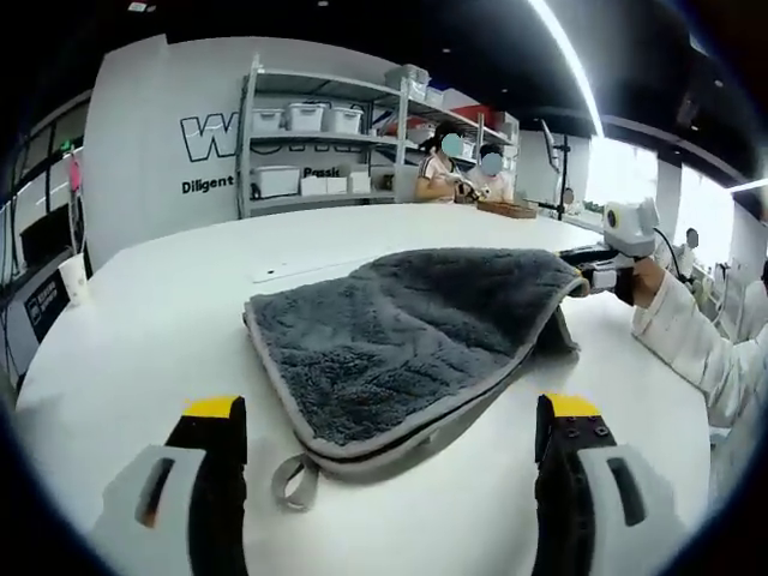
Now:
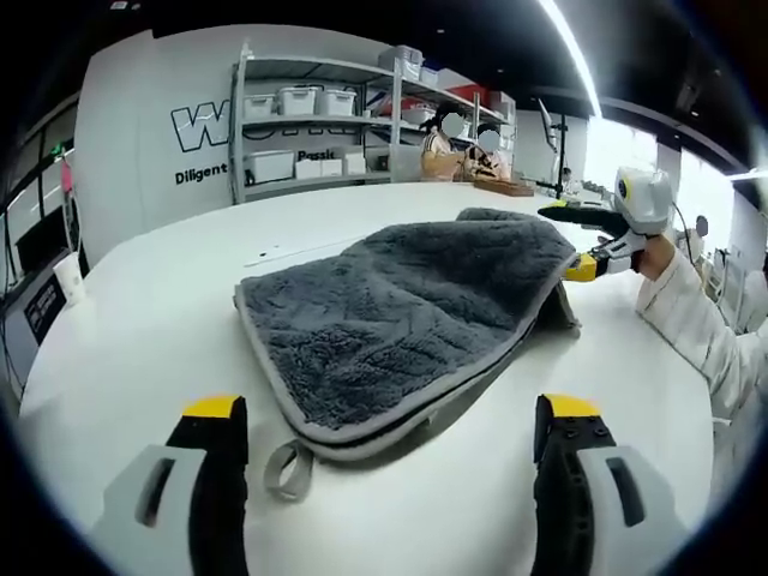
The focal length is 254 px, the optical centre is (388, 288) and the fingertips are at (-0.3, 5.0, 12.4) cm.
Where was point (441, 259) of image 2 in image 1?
[445, 286]
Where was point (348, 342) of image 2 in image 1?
[356, 364]
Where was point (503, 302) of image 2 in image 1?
[503, 329]
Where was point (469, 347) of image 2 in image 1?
[470, 371]
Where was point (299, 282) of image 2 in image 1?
[308, 302]
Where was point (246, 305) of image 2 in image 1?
[256, 323]
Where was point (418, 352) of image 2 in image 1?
[421, 374]
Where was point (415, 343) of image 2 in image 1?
[419, 366]
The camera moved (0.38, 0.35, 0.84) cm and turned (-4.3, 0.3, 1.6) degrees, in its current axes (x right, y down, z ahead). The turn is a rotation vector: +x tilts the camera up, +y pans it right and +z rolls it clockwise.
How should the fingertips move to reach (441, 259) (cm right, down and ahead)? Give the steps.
Same point in image 1: (445, 286)
Lens distortion: small
Without the rotation = (445, 286) rotated by (4.3, -0.3, -1.6) degrees = (443, 265)
Shift in y = 265 - 259 = 6 px, too small to triangulate
Estimated depth ≈ 21.1 cm
Right of the camera = (x - centre x) × depth / focal length = (441 - 388) × 21.1 / 254 = 4.4 cm
Down from the camera = (y - centre y) × depth / focal length = (259 - 288) × 21.1 / 254 = -2.4 cm
Offset = (right, down, depth) - fingertips = (4.4, -2.4, 21.1) - (-0.3, 5.0, 12.4) = (4.7, -7.4, 8.7) cm
Between the fingers? no
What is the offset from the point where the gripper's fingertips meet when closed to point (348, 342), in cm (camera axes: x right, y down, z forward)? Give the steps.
Same point in image 1: (356, 364)
Lens distortion: small
Without the rotation = (356, 364) rotated by (4.3, -0.3, -1.6) degrees = (357, 345)
Shift in x = 357 - 348 = 9 px, too small to triangulate
Estimated depth ≈ 14.5 cm
Right of the camera = (x - centre x) × depth / focal length = (348 - 388) × 14.5 / 254 = -2.3 cm
Down from the camera = (y - centre y) × depth / focal length = (342 - 288) × 14.5 / 254 = 3.1 cm
Offset = (right, down, depth) - fingertips = (-2.3, 3.1, 14.5) - (-0.3, 5.0, 12.4) = (-2.0, -1.9, 2.1) cm
Between the fingers? no
